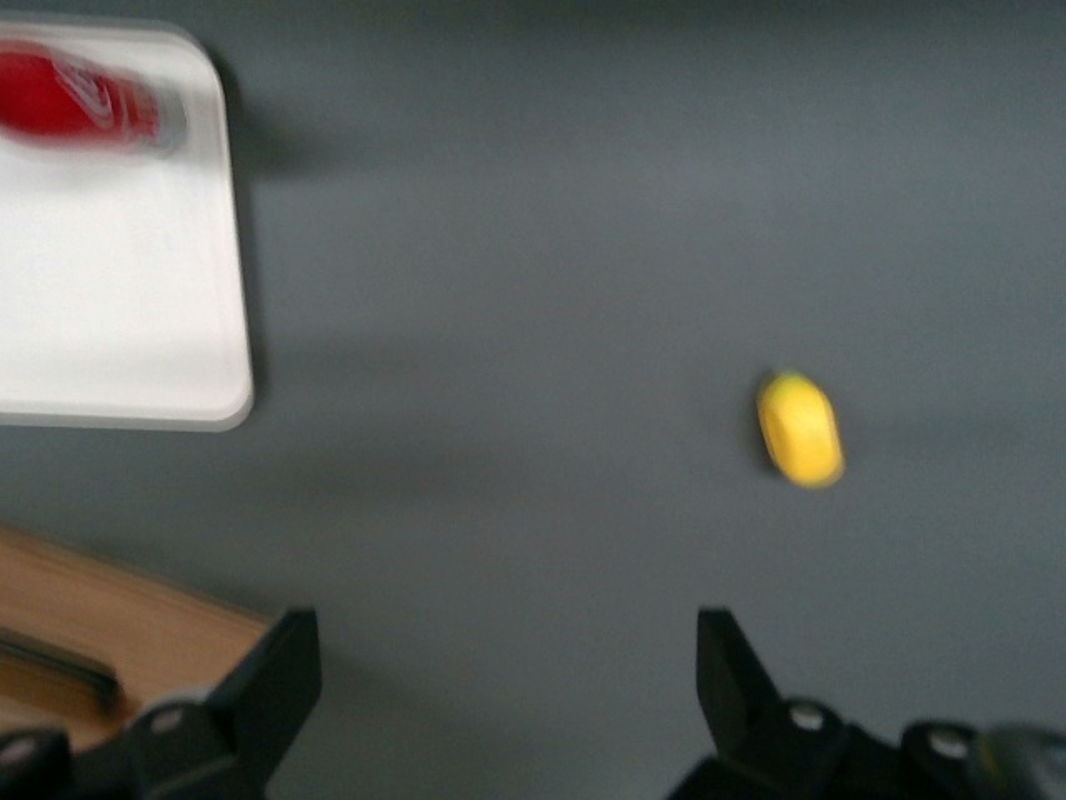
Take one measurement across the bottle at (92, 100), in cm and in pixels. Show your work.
Physical size ≈ 4.1 cm
Opposite edges: (90, 146), (94, 64)
Size in pixels = √((94 - 90)² + (146 - 64)²) = 82 px
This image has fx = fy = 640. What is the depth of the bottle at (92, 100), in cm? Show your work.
Distance from the camera = focal length × physical size / size in pixels = 640 × 4.1 / 82 = 32.0 cm
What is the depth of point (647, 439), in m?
0.50
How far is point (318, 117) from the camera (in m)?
0.42
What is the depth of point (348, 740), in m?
0.60
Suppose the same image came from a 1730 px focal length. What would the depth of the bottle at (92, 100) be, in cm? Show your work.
Distance from the camera = focal length × physical size / size in pixels = 1730 × 4.1 / 82 = 86.5 cm
